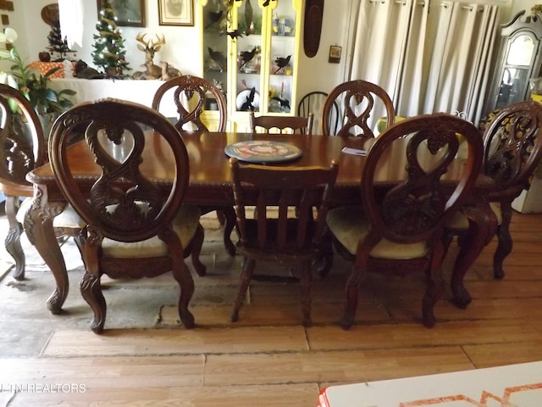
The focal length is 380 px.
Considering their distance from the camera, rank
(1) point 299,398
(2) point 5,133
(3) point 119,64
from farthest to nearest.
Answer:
(3) point 119,64 > (2) point 5,133 > (1) point 299,398

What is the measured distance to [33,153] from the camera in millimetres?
1941

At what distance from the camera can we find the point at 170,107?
362 cm

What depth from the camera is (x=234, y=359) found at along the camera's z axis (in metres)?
1.61

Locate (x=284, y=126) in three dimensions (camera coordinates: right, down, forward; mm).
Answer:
(83, -486, 2432)

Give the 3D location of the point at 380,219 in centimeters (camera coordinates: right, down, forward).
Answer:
(45, 6, 158)

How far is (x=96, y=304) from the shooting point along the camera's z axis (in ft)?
5.43

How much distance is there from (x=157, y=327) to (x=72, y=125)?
97cm

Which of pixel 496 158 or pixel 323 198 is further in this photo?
pixel 496 158

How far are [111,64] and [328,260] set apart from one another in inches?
108

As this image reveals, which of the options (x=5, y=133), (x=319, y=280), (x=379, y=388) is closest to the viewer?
(x=379, y=388)

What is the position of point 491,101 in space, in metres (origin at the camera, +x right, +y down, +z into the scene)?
(2.36, -1.09, 4.10)

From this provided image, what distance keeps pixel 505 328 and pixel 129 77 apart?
351 centimetres

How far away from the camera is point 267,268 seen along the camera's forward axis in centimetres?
228

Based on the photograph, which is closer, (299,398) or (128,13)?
(299,398)

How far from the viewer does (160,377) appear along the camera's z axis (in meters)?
1.50

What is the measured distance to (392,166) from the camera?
1.82 meters

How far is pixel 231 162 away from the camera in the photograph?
4.43 feet

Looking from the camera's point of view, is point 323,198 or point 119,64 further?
point 119,64

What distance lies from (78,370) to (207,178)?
913mm

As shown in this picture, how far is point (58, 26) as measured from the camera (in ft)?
11.7

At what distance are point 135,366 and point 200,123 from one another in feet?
4.91

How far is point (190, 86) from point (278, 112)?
162 centimetres
